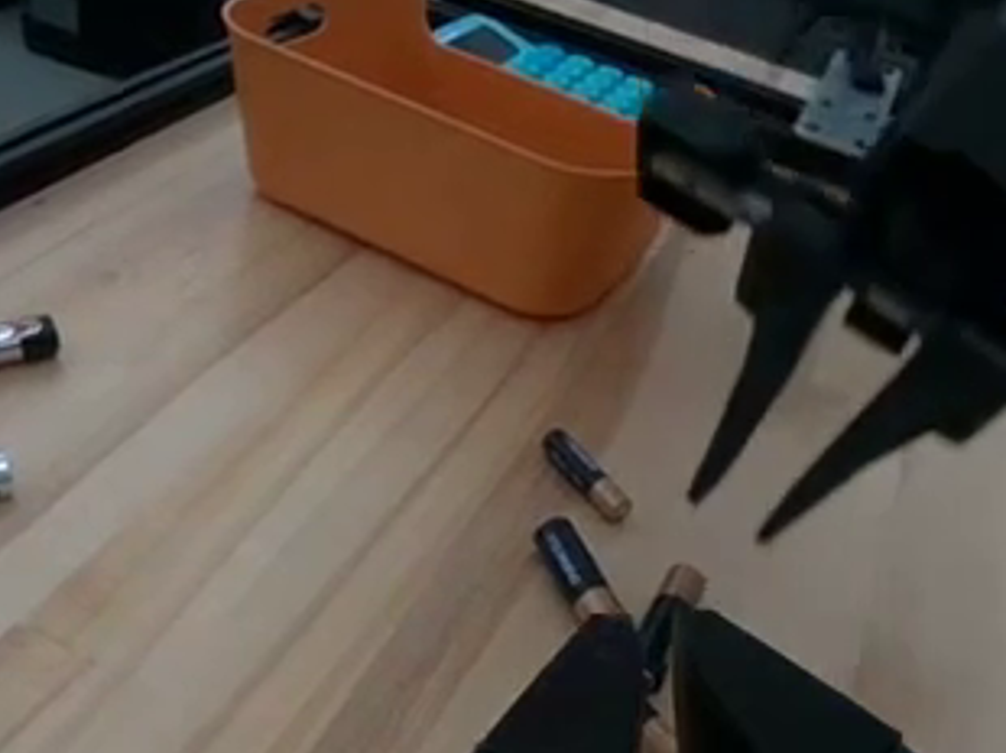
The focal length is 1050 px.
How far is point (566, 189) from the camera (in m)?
0.411
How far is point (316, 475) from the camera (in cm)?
36.4
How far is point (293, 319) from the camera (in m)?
0.427
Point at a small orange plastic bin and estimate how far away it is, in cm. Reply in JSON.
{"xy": [420, 147], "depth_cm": 42.7}
